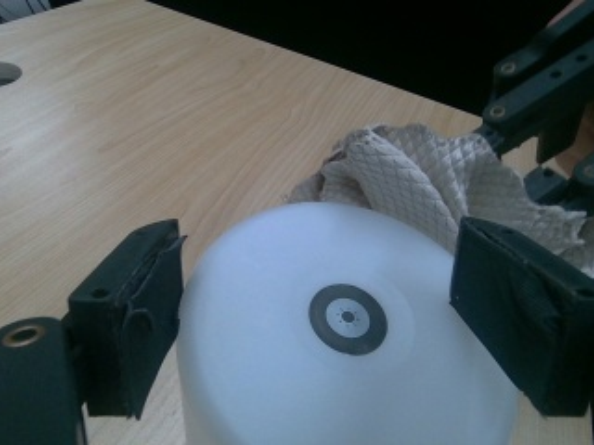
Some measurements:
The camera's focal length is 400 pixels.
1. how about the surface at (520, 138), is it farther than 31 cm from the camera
nope
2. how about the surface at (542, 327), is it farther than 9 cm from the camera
nope
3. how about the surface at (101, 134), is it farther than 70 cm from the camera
nope
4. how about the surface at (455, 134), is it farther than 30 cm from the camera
yep
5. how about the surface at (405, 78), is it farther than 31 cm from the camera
yep
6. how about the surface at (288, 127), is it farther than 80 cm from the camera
nope
